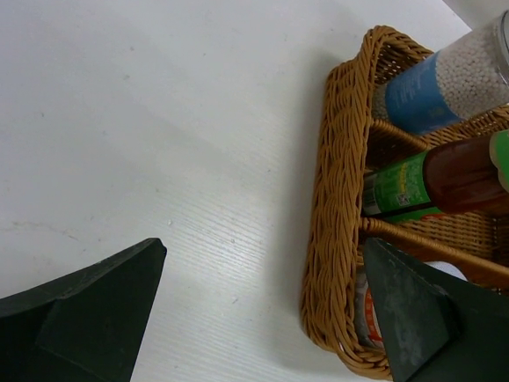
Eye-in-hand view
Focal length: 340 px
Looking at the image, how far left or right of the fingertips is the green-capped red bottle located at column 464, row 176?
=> right: 13.1 centimeters
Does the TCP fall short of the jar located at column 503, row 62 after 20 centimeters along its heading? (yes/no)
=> no
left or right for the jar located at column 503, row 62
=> right
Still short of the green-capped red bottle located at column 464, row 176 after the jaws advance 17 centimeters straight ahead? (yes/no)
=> no
